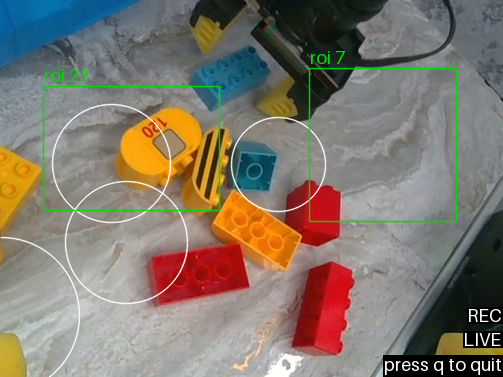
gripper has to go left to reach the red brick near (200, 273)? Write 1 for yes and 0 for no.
1
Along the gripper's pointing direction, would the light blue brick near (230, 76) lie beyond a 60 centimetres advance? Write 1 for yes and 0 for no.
0
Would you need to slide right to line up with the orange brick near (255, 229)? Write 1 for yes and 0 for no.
1
